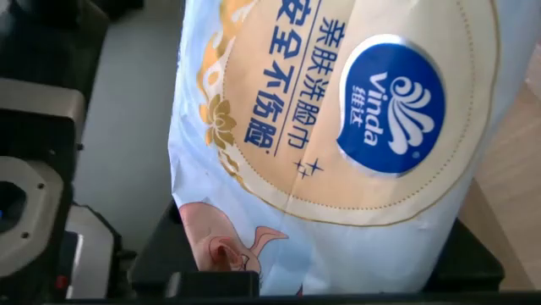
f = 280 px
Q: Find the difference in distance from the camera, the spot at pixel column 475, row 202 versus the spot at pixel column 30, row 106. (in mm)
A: 82mm behind.
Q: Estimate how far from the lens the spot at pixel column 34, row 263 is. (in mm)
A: Depth: 324mm.
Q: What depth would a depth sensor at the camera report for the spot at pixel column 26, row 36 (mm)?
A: Around 399mm.
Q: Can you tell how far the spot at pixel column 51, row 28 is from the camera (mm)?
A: Maybe 415mm.
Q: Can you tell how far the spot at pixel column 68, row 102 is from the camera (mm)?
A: Roughly 395mm.
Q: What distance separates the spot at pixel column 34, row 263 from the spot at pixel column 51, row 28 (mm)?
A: It comes to 337mm.
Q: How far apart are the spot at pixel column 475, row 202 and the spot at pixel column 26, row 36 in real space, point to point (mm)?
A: roughly 746mm
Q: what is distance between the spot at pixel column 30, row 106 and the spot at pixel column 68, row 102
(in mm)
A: My estimate is 43mm.
